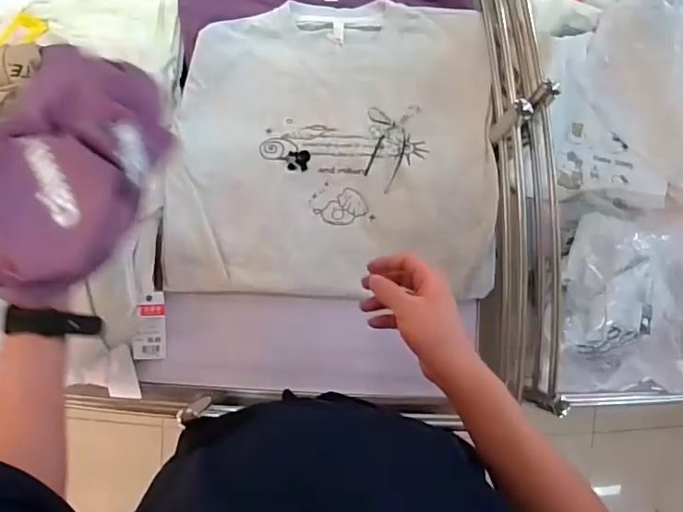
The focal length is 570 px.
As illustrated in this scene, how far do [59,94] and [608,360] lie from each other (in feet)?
2.356

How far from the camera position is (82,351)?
2.158ft

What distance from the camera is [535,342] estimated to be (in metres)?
0.690

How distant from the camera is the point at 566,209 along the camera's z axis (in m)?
0.760

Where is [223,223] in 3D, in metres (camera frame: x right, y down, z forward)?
(-0.158, -0.044, 0.749)

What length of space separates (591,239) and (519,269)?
0.107 meters

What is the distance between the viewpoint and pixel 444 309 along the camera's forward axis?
0.508 m

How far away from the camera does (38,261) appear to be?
1.233ft

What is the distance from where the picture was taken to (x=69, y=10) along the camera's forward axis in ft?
2.520

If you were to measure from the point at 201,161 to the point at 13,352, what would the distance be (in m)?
0.418

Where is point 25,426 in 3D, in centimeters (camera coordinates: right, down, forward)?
(-25.3, 14.1, 39.5)

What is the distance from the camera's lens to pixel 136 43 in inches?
29.95

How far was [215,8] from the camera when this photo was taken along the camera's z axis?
2.562 feet

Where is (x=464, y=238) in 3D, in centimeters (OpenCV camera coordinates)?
(16.1, -2.3, 72.5)

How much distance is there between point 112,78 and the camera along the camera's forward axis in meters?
0.413
